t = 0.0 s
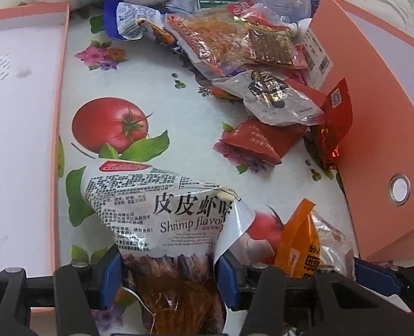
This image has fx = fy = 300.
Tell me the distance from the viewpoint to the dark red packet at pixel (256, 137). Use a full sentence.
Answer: The dark red packet at pixel (256, 137) is at a depth of 27.0 cm.
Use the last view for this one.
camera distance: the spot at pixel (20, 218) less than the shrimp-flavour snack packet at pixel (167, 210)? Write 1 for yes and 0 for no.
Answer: 0
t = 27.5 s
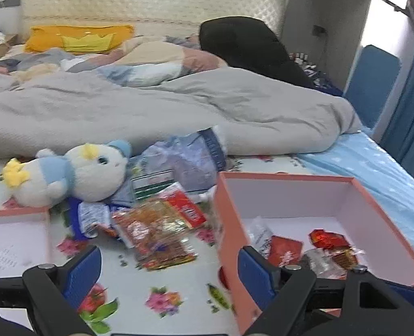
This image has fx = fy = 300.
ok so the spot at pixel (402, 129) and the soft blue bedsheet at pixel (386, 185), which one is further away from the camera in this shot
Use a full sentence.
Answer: Comparing the soft blue bedsheet at pixel (386, 185) and the spot at pixel (402, 129), the more distant object is the spot at pixel (402, 129).
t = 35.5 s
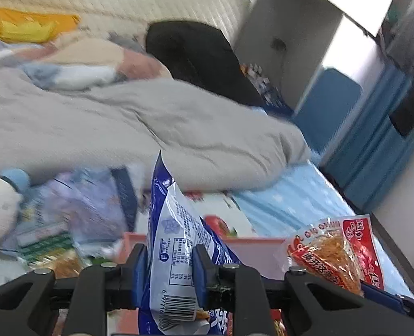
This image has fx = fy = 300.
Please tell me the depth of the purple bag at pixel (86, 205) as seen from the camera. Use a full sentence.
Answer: The purple bag at pixel (86, 205) is at a depth of 46.1 cm.
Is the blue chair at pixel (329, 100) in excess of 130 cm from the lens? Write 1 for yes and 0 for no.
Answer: 1
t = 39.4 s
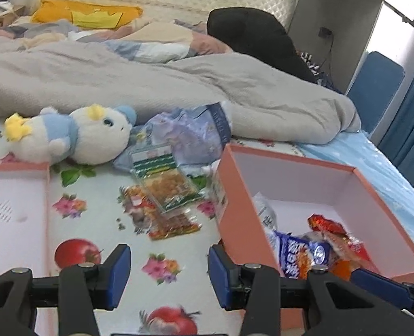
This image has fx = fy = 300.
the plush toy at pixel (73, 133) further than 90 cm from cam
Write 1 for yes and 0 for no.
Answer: 0
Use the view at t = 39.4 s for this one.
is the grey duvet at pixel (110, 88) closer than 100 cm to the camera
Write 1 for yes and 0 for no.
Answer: 1
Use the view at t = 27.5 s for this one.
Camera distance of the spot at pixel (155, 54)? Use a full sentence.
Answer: The picture puts the spot at pixel (155, 54) at a depth of 114.1 cm.
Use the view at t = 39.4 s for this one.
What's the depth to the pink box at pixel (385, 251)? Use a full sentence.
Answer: The depth of the pink box at pixel (385, 251) is 51.9 cm.
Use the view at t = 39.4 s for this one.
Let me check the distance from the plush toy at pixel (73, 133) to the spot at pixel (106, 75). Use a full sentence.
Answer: In the real scene, the plush toy at pixel (73, 133) and the spot at pixel (106, 75) are separated by 32.2 cm, point to point.
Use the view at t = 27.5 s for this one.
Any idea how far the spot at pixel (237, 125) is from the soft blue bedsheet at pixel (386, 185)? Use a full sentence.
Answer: In the real scene, the spot at pixel (237, 125) and the soft blue bedsheet at pixel (386, 185) are separated by 53.6 cm, point to point.
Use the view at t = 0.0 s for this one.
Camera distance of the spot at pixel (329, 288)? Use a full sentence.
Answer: The range from the camera to the spot at pixel (329, 288) is 8.4 cm.
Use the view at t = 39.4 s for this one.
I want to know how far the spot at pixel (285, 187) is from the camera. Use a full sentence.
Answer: Along the camera's viewing axis, the spot at pixel (285, 187) is 63.3 cm out.
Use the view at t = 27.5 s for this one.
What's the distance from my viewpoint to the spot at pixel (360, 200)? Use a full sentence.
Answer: The camera sees the spot at pixel (360, 200) at a depth of 61.0 cm.
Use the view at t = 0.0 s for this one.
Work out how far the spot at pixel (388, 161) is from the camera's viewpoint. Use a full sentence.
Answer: By my estimate, the spot at pixel (388, 161) is 22.9 cm from the camera.
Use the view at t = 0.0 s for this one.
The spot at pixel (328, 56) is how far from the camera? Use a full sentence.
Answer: From the lens, the spot at pixel (328, 56) is about 32.8 cm away.
